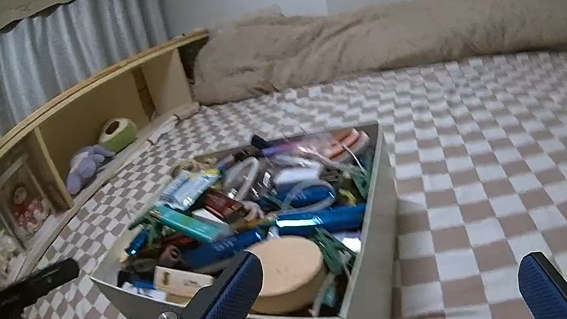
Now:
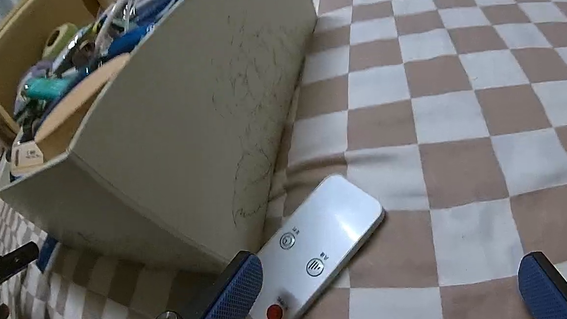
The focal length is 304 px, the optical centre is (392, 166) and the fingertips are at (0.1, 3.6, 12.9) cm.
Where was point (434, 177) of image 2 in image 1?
out of view
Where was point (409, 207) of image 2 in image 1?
out of view
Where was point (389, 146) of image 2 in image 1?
[470, 305]
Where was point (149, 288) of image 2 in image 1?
out of view
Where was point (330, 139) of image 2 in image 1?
[431, 300]
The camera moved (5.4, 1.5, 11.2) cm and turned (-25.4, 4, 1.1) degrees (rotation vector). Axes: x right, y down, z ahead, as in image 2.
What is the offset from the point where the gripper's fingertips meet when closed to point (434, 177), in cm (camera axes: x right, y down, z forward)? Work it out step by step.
In image 1: out of view, so can't triangulate
Depth by eye ≈ 15.1 cm
Right of the camera = (x - centre x) · depth / focal length = (434 - 392) · 15.1 / 304 = 2.1 cm
Down from the camera = (y - centre y) · depth / focal length = (177 - 166) · 15.1 / 304 = 0.5 cm
From the fingertips = (right, down, depth) - fingertips = (2.1, 0.5, 15.1) - (0.1, 3.6, 12.9) = (2.0, -3.1, 2.2) cm
If I closed now, would that point be between the fingertips? no
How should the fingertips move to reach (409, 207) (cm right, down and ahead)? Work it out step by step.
In image 1: out of view, so can't triangulate
Depth by eye ≈ 14.4 cm
Right of the camera = (x - centre x) · depth / focal length = (409 - 392) · 14.4 / 304 = 0.8 cm
Down from the camera = (y - centre y) · depth / focal length = (207 - 166) · 14.4 / 304 = 1.9 cm
From the fingertips = (right, down, depth) - fingertips = (0.8, 1.9, 14.4) - (0.1, 3.6, 12.9) = (0.7, -1.7, 1.5) cm
If I closed now, would that point be between the fingertips? no
